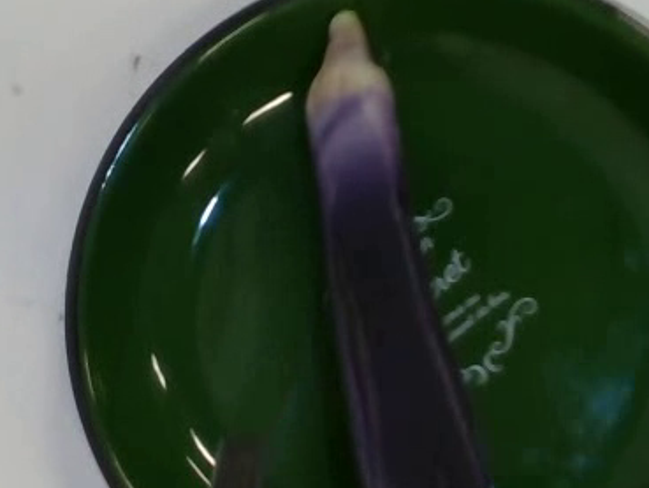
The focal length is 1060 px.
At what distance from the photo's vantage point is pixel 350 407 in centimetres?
31.5

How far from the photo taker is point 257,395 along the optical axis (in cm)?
35.3

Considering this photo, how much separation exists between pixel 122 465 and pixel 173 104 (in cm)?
12.1

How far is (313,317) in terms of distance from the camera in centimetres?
35.7

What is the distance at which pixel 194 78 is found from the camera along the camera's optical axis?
361mm

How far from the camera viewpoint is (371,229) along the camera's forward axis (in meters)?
0.331

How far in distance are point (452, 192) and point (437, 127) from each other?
0.078 feet

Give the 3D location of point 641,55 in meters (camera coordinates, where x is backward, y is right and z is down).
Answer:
(-0.339, 0.099, -0.059)

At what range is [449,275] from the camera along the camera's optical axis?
0.356m

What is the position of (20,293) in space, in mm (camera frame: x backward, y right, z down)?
(-378, -109, 18)

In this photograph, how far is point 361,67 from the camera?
0.353 meters

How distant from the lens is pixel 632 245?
0.347 metres

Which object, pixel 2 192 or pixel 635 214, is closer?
pixel 635 214

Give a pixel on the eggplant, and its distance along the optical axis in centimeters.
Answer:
(393, 365), 31.2 centimeters

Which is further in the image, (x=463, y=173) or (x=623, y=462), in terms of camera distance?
(x=463, y=173)

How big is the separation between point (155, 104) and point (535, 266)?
0.452 feet

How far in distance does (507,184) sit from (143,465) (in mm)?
152

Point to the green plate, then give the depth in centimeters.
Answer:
[614, 280], 34.7 centimeters

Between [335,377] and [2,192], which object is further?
[2,192]
